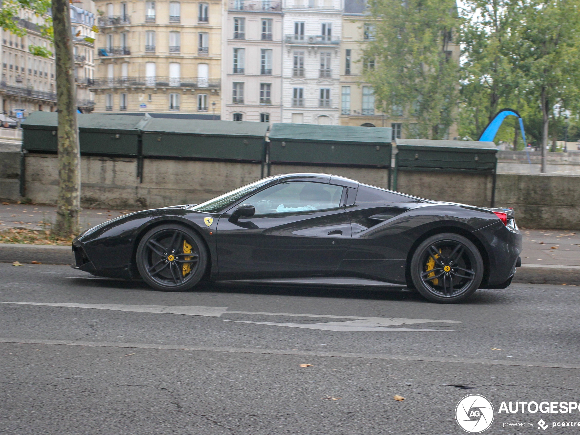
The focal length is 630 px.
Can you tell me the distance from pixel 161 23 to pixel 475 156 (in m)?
57.8

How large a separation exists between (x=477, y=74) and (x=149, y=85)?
1331 inches

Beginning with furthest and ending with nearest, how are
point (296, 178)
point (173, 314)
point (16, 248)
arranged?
point (16, 248) > point (296, 178) > point (173, 314)

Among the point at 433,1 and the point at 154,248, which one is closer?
the point at 154,248

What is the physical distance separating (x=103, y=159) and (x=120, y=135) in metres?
0.60

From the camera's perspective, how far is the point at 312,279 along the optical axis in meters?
6.13

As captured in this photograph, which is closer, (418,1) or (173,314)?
(173,314)

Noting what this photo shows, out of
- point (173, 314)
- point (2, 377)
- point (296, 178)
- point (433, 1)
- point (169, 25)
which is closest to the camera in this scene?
point (2, 377)

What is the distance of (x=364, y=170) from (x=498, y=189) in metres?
2.67

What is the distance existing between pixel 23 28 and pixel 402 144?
1592 centimetres

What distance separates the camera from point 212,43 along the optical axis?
6468 cm

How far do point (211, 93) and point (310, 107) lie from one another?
33.9ft

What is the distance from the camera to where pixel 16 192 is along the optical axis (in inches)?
506

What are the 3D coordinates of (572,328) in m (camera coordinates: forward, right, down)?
(5.34, 2.43, 0.95)

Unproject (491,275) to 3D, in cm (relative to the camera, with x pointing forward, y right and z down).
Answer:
(615, 199, 57)

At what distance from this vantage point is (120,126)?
42.0 ft

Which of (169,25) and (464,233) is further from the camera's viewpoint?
(169,25)

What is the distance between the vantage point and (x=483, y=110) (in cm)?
5120

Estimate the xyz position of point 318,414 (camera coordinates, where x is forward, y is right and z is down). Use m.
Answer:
(3.21, 0.15, 1.01)

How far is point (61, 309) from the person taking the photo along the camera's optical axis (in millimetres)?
5401

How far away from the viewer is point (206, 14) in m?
64.7

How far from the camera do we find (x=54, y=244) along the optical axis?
854 cm

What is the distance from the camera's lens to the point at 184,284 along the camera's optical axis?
627cm
